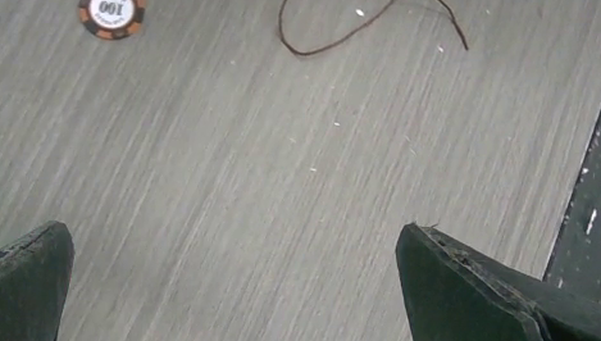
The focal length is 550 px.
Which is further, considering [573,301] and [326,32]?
[326,32]

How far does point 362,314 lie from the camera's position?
0.353 m

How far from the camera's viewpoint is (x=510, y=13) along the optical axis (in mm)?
414

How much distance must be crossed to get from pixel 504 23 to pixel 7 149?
1.137 ft

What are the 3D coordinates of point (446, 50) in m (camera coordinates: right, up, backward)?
(0.101, 0.084, -0.396)

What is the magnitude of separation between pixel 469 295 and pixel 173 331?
0.821 feet

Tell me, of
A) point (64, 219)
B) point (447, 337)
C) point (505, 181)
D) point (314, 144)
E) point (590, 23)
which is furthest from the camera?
point (590, 23)

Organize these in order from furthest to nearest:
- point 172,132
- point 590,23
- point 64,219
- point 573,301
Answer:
point 590,23
point 172,132
point 64,219
point 573,301

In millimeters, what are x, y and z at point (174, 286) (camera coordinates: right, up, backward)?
(-75, -69, -325)

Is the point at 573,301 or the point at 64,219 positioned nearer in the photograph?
the point at 573,301

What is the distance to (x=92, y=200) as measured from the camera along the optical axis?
32.0cm

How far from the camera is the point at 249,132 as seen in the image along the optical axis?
0.351 meters

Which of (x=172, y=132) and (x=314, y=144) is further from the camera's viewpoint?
(x=314, y=144)

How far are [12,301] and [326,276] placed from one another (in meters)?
0.260

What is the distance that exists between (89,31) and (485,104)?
0.270m

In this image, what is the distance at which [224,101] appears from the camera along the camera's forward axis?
34.9 cm

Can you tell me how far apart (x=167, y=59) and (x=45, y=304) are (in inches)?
9.65

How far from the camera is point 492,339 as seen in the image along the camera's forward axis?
98 mm

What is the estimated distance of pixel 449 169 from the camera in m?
0.383

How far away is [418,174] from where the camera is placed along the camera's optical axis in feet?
1.235

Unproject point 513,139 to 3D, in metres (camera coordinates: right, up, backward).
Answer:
(0.147, 0.022, -0.399)

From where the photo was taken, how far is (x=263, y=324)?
0.335 metres

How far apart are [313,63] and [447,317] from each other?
10.71 inches
